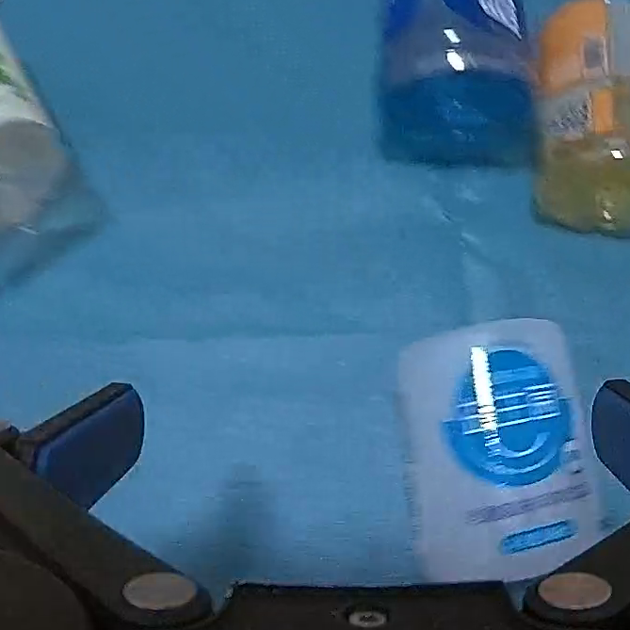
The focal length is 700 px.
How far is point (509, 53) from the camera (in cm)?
24.4
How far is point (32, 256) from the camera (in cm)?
26.5
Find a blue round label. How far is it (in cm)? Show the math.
Position in the image: (510, 424)
Edges: (487, 480), (534, 359)
Size in pixels = sqrt((534 - 487)**2 + (480 - 359)**2) = 130 px
Physical size ~ 3.7 cm
Depth = focal length * physical size / size in pixels = 700 * 3.7 / 130 = 19.9 cm
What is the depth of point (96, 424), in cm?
11.7
